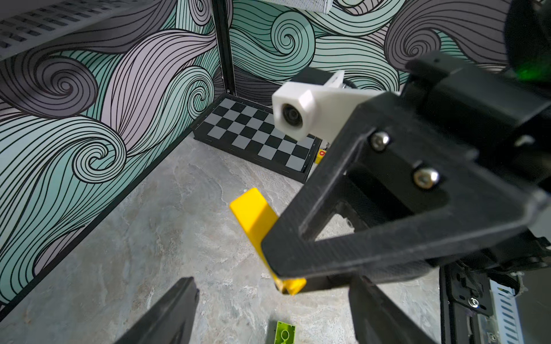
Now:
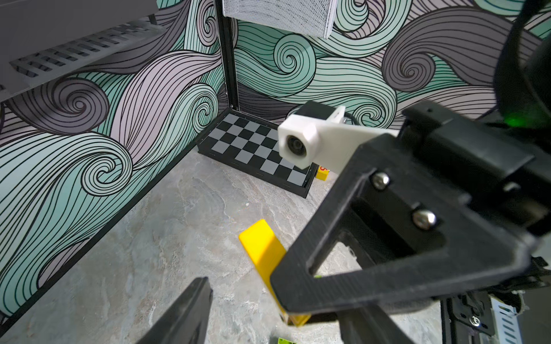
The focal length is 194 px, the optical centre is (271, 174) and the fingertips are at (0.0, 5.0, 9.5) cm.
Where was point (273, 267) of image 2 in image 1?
[264, 233]
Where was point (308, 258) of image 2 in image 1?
[301, 223]
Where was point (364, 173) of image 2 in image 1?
[362, 133]
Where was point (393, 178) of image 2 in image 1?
[394, 137]
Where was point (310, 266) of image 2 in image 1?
[303, 231]
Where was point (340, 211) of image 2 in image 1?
[336, 175]
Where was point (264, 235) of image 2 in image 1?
[256, 204]
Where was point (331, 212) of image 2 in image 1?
[325, 176]
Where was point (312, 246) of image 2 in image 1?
[305, 210]
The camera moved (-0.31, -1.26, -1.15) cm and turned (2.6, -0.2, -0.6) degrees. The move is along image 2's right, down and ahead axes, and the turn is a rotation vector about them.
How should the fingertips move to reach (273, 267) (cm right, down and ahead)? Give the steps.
Same point in image 1: (264, 233)
Lens distortion: small, but non-square pixels can throw off triangulation
Estimated depth: about 8.9 cm
Right of the camera: about 0.1 cm
Down from the camera: about 4.0 cm
Offset = (right, down, depth) - fingertips = (0.1, 4.0, 8.9) - (0.0, 5.0, 9.5) = (0.1, -1.0, -0.6) cm
Between the fingers? maybe
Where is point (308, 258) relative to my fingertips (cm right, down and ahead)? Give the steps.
Same point in image 1: (301, 223)
Lens distortion: small, but non-square pixels can throw off triangulation
Estimated depth: about 8.0 cm
Right of the camera: about 1.5 cm
Down from the camera: about 3.2 cm
Offset = (right, down, depth) - fingertips = (1.5, 3.2, 8.0) - (0.0, 5.0, 9.5) = (1.5, -1.8, -1.5) cm
Between the fingers? no
